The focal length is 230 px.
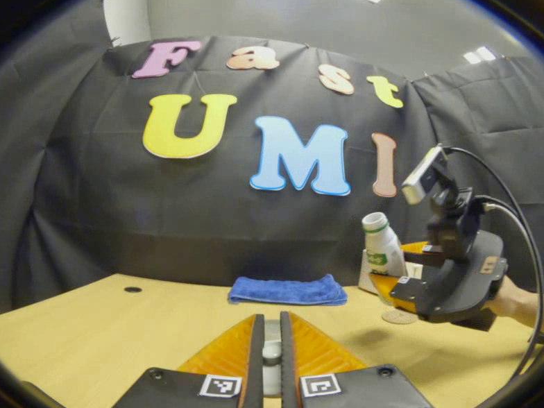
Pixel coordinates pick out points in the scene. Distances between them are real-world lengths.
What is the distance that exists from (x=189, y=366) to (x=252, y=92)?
3.112 feet

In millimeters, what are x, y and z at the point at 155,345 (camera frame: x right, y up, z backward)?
(-206, -276, -269)

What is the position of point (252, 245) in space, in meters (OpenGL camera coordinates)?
(-0.065, -0.154, -0.716)

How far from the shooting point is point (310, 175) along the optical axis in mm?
784

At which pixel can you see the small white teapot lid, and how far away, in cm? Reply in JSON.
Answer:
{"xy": [272, 359], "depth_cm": 7.7}

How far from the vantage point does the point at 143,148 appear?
2.231 ft

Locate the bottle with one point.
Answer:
(381, 245)

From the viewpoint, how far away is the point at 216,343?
3.51 inches

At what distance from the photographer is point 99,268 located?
0.62 meters

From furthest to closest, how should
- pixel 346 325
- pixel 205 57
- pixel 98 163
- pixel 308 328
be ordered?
pixel 205 57 → pixel 98 163 → pixel 346 325 → pixel 308 328

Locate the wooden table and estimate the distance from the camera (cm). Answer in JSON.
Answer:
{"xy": [100, 338], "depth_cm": 23.0}

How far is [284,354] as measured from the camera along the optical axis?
0.261ft

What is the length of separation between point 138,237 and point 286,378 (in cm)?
74.7

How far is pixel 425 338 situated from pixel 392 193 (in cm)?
69.0

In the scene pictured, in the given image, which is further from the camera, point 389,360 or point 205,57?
point 205,57

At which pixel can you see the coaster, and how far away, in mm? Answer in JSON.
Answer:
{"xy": [400, 316], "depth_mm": 424}

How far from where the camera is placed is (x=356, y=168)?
2.711 feet

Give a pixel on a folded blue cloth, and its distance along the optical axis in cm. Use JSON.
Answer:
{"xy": [287, 290], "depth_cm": 62.4}

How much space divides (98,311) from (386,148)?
121.2 cm

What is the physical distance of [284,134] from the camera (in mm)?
791

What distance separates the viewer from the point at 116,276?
0.62 metres

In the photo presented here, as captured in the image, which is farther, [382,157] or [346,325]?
[382,157]
